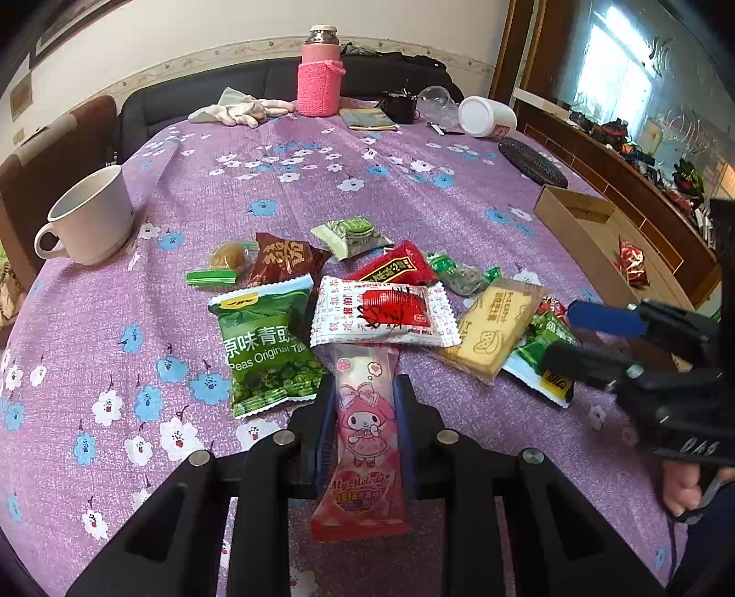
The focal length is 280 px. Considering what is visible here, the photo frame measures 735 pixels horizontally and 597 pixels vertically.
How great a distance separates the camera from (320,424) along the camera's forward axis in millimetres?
88

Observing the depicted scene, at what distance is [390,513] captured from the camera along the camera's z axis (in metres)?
0.086

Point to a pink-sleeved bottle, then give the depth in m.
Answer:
[319,78], 0.364 m

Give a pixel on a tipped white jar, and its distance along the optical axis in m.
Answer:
[487,117], 0.398 m

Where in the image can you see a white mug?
(89,216)

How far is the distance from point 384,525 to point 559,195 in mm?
370

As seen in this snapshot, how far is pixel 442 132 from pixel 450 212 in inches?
12.02

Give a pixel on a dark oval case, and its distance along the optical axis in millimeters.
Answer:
(532, 160), 339 millimeters

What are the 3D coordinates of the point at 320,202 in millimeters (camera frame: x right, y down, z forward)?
(-40, -94, 236)

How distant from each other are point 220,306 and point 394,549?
0.136 m

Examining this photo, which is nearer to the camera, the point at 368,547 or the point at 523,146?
the point at 368,547

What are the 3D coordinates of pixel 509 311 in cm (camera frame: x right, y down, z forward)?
(8.8, 0.2, 15.7)

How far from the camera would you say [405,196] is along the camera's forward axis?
25.2cm

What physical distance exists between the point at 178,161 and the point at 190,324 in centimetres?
29.3

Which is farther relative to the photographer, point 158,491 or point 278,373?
point 278,373

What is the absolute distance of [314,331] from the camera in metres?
0.127

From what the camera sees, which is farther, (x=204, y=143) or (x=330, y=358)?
(x=204, y=143)

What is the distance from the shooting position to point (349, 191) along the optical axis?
0.249 meters

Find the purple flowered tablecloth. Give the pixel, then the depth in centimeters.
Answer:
(414,207), 24.3 centimeters

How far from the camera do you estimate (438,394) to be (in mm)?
140

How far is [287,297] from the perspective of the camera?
5.06 inches

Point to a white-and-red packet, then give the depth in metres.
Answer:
(383, 317), 0.133 metres

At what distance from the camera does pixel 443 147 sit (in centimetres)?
37.2
